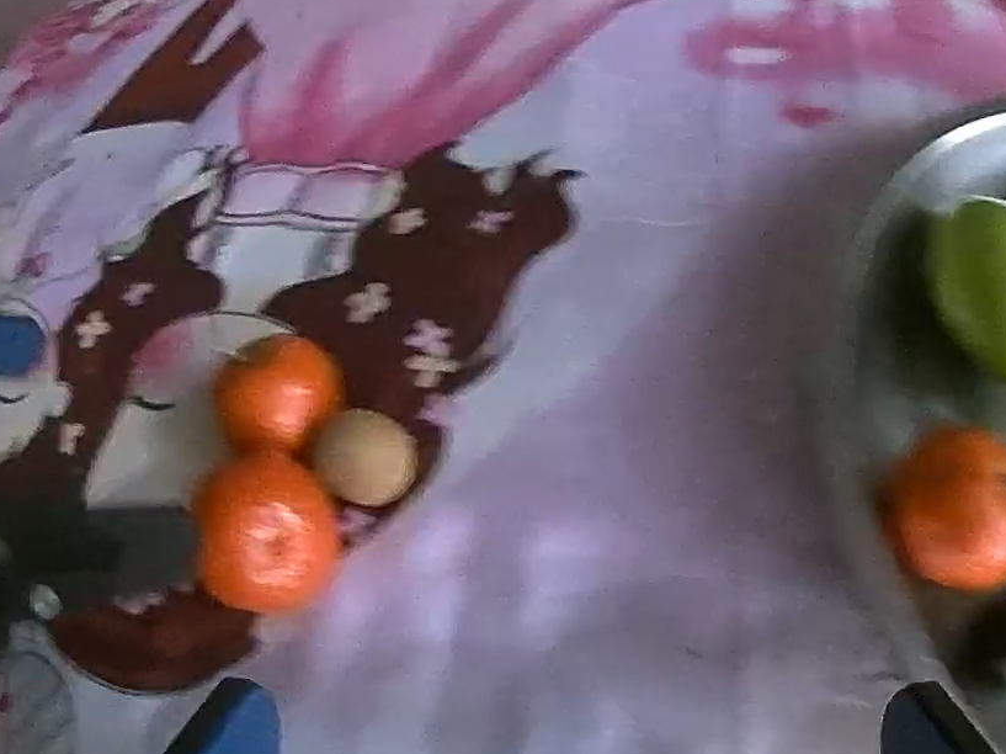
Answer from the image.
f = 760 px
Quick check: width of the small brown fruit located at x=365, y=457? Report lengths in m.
Approximately 0.028 m.
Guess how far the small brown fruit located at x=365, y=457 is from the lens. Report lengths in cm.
It's roughly 19.1 cm from the lens.
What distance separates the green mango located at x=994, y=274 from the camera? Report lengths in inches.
6.7 in from the camera.
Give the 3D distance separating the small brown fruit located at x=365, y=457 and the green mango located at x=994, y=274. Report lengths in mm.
It comes to 171 mm.
